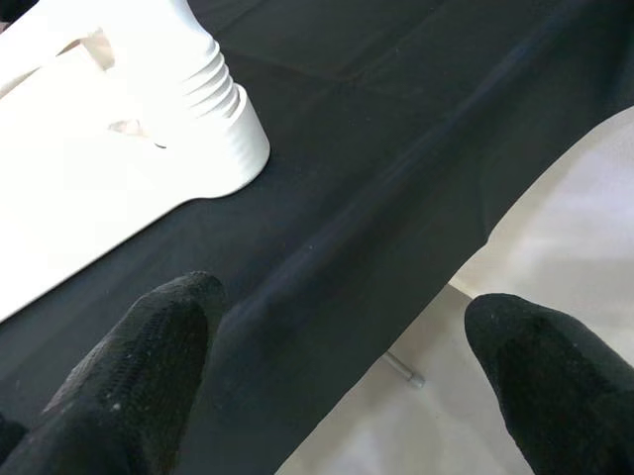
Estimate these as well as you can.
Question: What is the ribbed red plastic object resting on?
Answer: It's white, not red, and rests on black cloth.

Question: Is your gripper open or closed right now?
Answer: It is open, with a wide gap between the two fingers.

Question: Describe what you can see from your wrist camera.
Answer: A white plastic object with a ribbed, rounded end lies on a surface covered by a black cloth. Past the edge of the cloth there is a pale floor, with a thin metal leg visible below. Two dark, textured gripper fingers reach in from the bottom of the view.

Question: Find the depth of the spot at 213,118. I need it in centimetres. Leave out the unit.
Answer: 20.6

Question: Which is closest to the camera between the point at 379,111 and the point at 581,339?
Answer: point at 581,339

Question: What is the depth value of the point at 22,360 in centimetres? Leave out the unit.
Answer: 21.3

